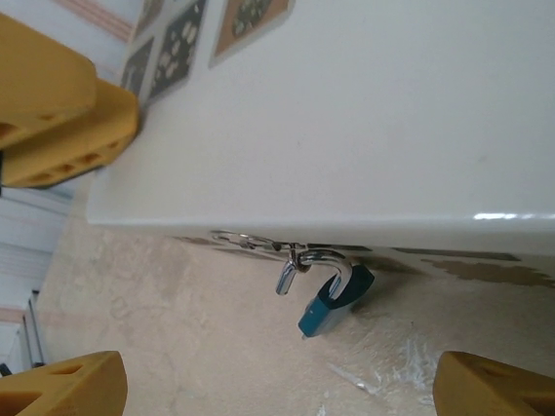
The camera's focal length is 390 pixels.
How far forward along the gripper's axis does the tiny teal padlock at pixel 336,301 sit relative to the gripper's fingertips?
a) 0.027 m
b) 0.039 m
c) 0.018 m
b

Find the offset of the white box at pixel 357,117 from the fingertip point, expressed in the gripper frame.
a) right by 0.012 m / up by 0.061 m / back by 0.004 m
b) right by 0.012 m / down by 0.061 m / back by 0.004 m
a

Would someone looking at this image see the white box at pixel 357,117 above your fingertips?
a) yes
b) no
a

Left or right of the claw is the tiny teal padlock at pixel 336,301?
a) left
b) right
b

